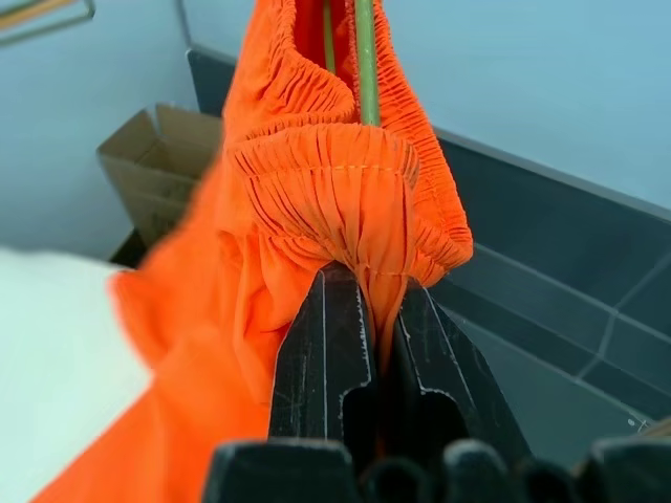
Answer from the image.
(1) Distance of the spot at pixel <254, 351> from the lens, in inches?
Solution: 4.7
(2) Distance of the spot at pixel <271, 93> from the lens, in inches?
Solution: 4.4
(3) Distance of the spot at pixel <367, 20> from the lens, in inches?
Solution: 3.7
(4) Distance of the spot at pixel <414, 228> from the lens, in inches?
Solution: 3.3
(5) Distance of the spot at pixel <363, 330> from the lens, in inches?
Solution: 2.7
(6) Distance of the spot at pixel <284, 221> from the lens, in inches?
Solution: 3.8
